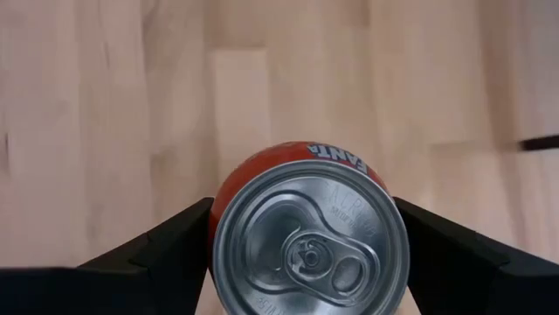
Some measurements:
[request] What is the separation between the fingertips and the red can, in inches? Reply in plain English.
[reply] roughly 1.2 inches
